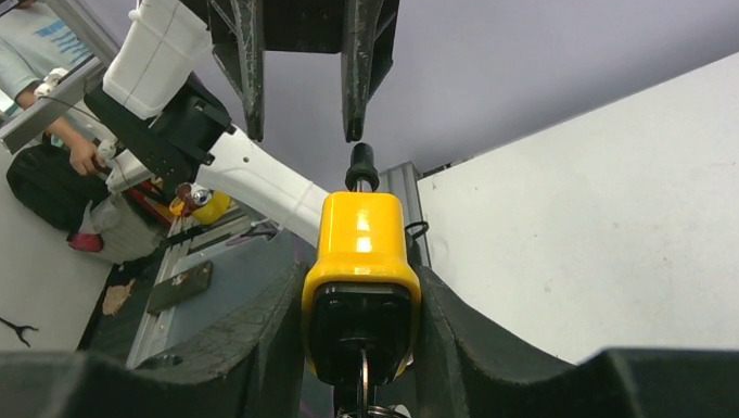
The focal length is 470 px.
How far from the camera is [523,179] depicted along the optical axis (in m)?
0.71

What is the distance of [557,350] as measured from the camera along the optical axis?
51.6 centimetres

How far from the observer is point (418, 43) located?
702 millimetres

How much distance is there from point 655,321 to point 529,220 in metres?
0.21

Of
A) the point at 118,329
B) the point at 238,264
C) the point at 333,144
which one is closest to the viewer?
the point at 333,144

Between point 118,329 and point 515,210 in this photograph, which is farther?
point 118,329

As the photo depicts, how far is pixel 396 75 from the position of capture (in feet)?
2.41

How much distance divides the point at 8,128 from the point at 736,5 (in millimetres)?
1137

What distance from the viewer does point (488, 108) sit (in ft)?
2.55

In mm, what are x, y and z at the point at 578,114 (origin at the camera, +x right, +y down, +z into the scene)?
(352, -158, 790)

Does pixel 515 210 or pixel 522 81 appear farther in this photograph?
pixel 522 81

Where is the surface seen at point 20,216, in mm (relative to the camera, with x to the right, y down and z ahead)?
(-1768, 38, 2357)

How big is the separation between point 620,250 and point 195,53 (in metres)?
0.51

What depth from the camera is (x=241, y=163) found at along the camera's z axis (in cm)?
51.5

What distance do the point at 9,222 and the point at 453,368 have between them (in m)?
2.86

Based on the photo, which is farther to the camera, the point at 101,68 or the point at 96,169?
the point at 96,169

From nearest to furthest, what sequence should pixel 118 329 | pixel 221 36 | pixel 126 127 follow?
pixel 221 36 → pixel 126 127 → pixel 118 329

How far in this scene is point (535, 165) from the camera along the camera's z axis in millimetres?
715

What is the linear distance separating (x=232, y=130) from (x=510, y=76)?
17.64 inches

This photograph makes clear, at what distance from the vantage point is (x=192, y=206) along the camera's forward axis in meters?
1.01

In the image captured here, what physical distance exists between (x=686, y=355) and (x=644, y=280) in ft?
1.86

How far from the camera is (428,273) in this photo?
0.435 feet

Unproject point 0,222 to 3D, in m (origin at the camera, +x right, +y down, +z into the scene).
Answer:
(-1.797, 0.063, 2.266)
